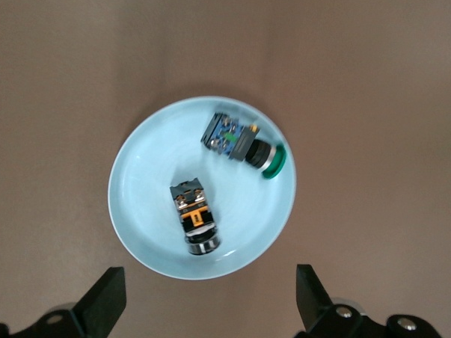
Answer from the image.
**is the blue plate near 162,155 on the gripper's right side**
no

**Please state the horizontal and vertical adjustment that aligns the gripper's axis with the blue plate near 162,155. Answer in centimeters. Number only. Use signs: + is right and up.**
-5.5, 5.8

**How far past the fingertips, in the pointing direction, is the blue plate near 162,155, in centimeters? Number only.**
11.9

